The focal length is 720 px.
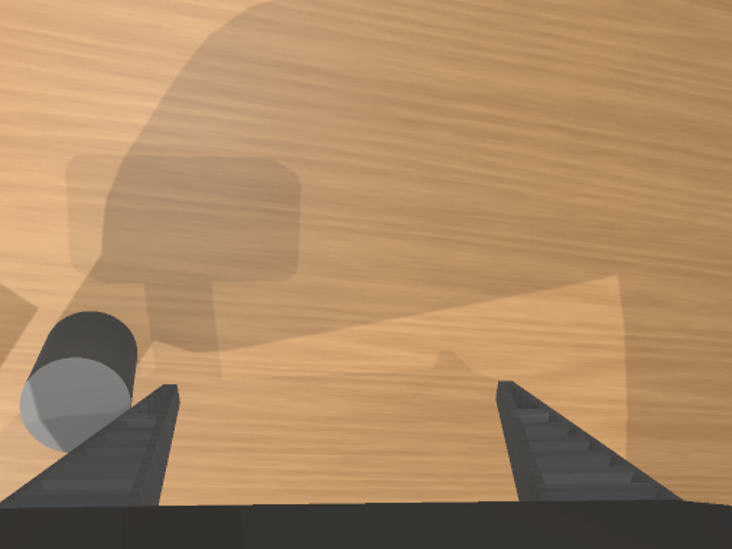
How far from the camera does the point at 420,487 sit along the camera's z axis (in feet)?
0.682

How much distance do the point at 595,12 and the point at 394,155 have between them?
6.1 cm

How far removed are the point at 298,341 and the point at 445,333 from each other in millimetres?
41

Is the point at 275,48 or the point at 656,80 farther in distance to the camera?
the point at 656,80

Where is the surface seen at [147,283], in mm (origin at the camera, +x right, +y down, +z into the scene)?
(-53, 2, 172)

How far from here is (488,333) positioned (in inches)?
7.86

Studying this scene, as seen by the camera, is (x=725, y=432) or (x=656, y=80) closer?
(x=656, y=80)

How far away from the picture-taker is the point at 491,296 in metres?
0.197

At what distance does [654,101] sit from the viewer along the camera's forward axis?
7.61 inches

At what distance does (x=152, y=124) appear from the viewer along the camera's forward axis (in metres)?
0.163

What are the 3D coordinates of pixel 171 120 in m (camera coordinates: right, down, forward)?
(-0.045, -0.035, 0.164)

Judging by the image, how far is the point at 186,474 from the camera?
188mm

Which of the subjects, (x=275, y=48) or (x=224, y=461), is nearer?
(x=275, y=48)

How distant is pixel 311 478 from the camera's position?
198 millimetres

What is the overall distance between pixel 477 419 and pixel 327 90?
0.332 feet

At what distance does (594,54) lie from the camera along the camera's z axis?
18.5 centimetres

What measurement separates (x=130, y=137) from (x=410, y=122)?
0.219ft
